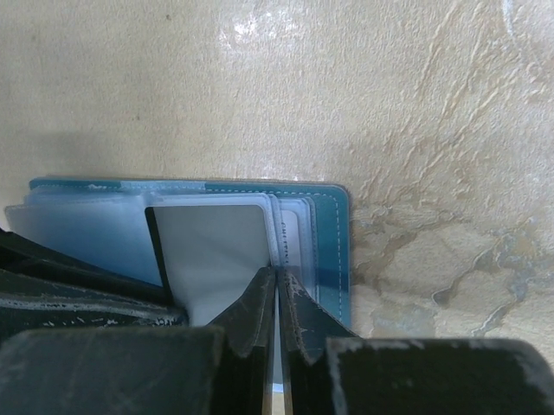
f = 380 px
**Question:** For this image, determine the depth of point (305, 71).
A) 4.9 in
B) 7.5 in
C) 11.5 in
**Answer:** A

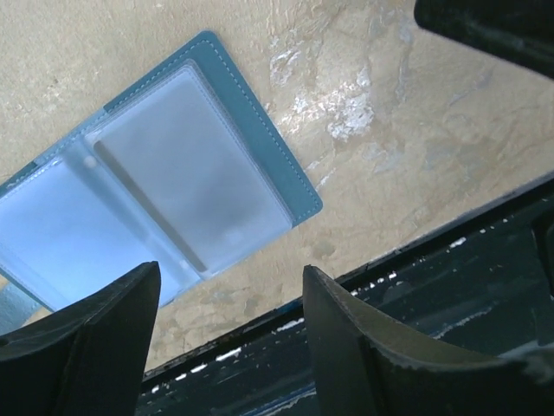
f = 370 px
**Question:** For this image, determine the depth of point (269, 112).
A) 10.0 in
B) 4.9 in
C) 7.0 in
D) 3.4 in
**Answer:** C

